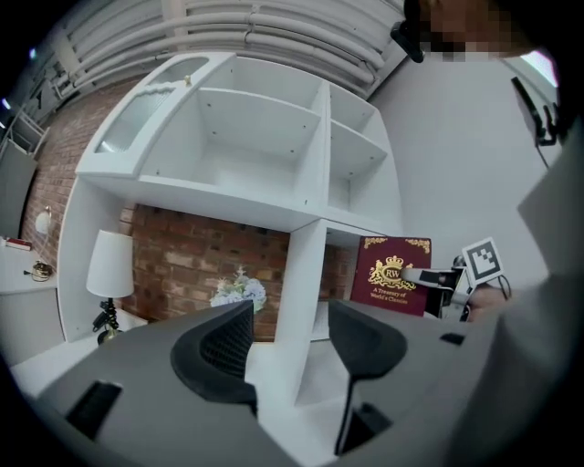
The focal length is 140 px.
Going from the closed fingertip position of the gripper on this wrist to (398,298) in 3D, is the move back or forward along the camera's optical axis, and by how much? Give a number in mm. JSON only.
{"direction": "forward", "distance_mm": 111}

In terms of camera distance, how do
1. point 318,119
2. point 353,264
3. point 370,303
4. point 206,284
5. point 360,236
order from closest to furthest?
point 370,303 < point 360,236 < point 318,119 < point 206,284 < point 353,264

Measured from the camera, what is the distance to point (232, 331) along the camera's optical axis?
62mm

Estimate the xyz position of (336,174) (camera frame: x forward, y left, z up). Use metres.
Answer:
(0.609, -0.213, 0.275)

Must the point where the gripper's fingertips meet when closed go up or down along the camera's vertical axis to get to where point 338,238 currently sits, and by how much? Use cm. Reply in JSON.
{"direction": "up", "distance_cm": 3.5}

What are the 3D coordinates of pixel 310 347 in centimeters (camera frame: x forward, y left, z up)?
(44.6, -7.6, -45.6)

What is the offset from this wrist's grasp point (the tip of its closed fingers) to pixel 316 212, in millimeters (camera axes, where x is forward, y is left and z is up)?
(173, -44, 94)

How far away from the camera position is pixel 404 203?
0.651m

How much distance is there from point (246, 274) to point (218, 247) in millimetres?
150

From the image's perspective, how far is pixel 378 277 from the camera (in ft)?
0.860

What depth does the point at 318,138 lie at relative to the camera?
1.141ft

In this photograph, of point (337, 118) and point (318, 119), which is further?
point (337, 118)

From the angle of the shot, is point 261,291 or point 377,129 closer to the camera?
point 261,291

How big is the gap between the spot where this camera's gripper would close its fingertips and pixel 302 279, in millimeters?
218

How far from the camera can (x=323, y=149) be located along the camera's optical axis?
31.8cm

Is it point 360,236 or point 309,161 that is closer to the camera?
point 360,236

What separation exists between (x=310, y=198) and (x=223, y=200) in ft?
0.658

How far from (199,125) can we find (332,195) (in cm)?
59.4

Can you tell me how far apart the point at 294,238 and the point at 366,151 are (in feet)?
1.380

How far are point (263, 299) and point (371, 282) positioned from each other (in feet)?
0.943

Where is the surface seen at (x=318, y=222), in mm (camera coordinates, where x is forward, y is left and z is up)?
(297, -58, 23)

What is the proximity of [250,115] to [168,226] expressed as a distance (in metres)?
0.511

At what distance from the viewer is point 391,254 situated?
255 millimetres

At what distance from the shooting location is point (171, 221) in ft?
1.466

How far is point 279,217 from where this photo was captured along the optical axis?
336 mm

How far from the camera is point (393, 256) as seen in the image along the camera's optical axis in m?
0.250

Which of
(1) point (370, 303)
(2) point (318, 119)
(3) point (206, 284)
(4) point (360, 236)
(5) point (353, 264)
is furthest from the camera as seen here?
(5) point (353, 264)
